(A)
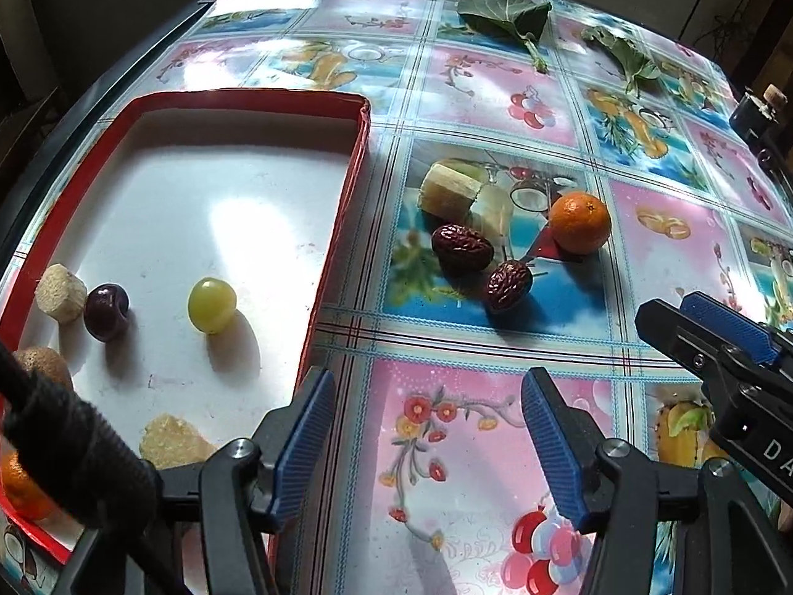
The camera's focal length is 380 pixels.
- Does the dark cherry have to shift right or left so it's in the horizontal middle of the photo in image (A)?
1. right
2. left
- 1
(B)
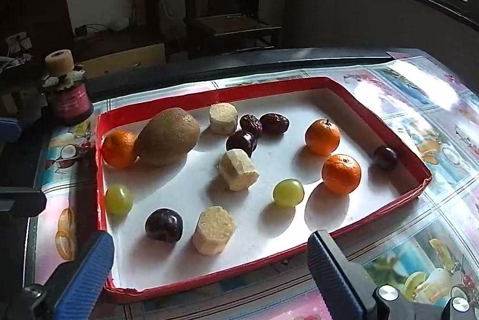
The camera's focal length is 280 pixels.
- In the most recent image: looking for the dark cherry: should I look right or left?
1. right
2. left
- 2
